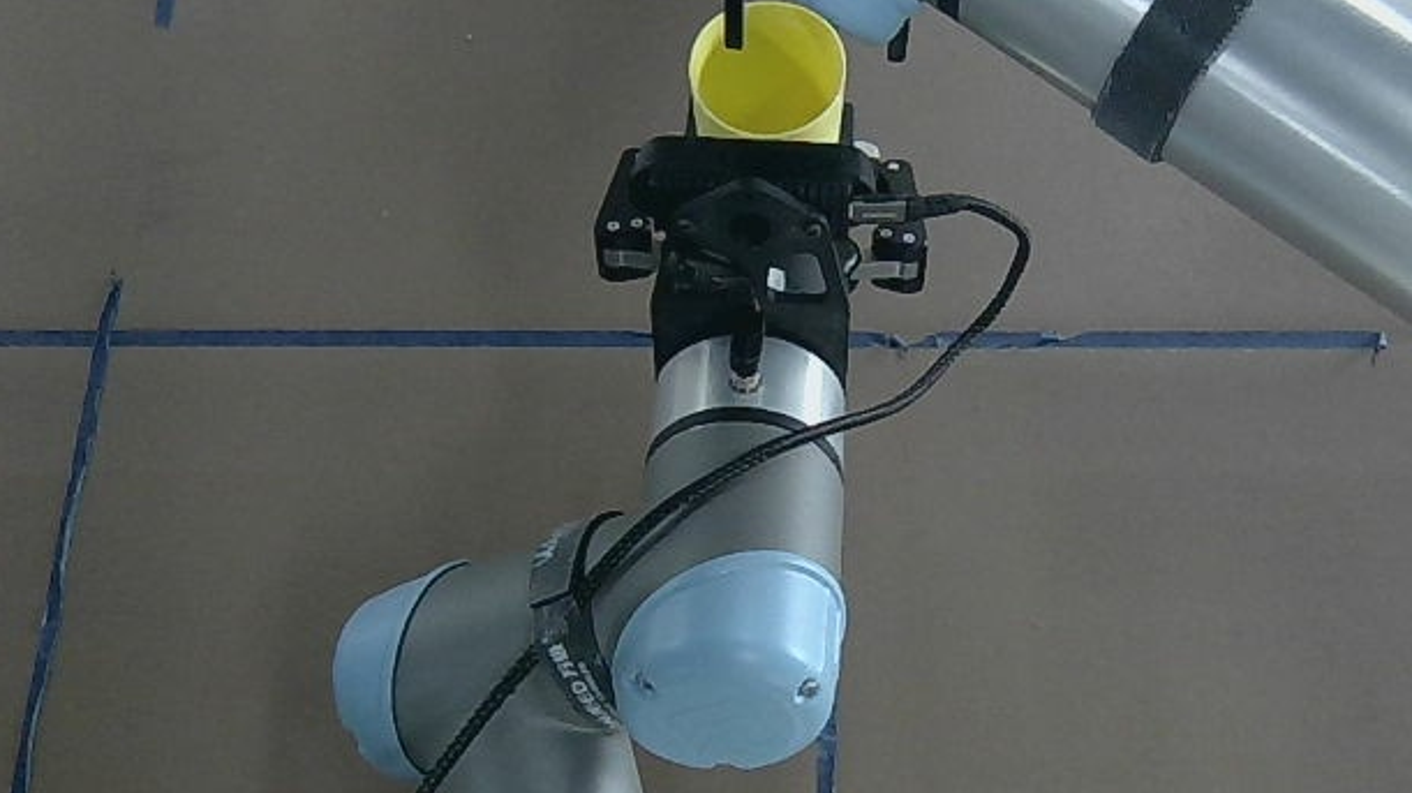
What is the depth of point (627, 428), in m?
0.88
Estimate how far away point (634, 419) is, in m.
0.88
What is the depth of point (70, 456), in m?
0.86
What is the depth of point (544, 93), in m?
0.95
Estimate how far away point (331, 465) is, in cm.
86.7
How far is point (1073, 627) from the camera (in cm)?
84.3
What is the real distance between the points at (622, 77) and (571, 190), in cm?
8.4
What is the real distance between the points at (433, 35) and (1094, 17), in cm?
65.5
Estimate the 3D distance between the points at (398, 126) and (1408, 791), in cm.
67.1
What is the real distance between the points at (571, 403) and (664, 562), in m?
0.36
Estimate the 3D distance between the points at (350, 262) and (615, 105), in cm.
17.8
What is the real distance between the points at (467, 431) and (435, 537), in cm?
6.4
